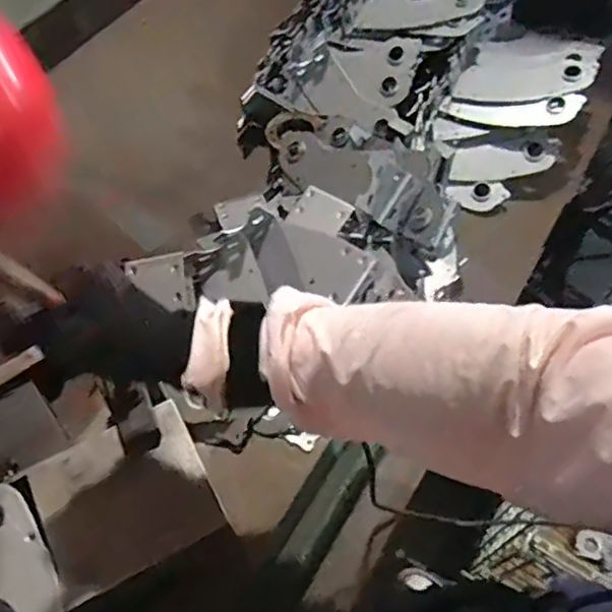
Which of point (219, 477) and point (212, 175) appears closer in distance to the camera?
point (219, 477)

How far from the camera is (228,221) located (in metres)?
0.70

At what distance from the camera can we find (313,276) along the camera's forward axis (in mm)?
605

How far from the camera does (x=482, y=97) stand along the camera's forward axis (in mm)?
808

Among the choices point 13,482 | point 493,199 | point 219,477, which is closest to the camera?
point 13,482

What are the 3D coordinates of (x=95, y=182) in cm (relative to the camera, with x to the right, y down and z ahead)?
(-30.0, -17.6, 86.2)

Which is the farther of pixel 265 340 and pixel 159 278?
pixel 159 278

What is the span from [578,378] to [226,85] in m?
0.77

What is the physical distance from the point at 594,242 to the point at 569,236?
0.212 ft

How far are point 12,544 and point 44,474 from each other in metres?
0.05

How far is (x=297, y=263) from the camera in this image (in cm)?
60.7

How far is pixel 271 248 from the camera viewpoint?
61.2 centimetres

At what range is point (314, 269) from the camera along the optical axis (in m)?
0.61

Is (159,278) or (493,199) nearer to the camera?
(159,278)

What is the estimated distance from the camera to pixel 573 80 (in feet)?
2.54

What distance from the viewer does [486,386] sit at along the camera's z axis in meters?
0.32

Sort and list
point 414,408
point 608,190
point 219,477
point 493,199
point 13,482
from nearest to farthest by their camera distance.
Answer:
point 414,408 → point 13,482 → point 219,477 → point 493,199 → point 608,190

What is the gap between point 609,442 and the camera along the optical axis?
26.8cm

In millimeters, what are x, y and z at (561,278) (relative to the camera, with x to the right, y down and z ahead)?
(736, -80, 1743)

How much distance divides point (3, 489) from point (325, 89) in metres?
0.65

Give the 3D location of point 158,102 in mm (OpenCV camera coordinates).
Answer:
(-225, -311, 922)

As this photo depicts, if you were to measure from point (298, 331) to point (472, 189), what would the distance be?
52.9 cm

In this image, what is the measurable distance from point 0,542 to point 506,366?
39.1 cm
